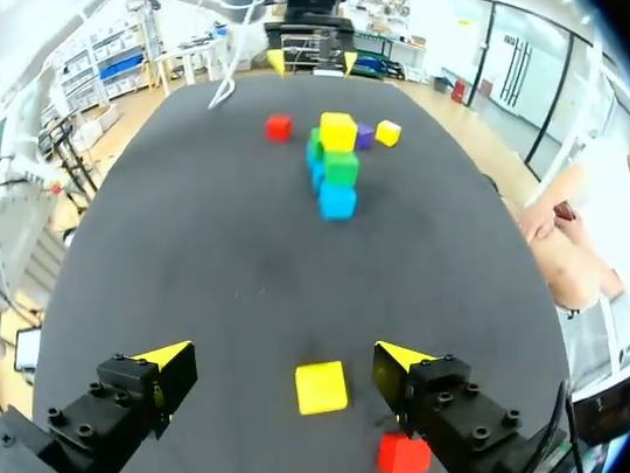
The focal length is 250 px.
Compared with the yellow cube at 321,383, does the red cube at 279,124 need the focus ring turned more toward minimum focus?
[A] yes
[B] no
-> [B]
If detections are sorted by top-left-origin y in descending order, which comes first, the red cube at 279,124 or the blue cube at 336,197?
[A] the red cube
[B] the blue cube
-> [B]
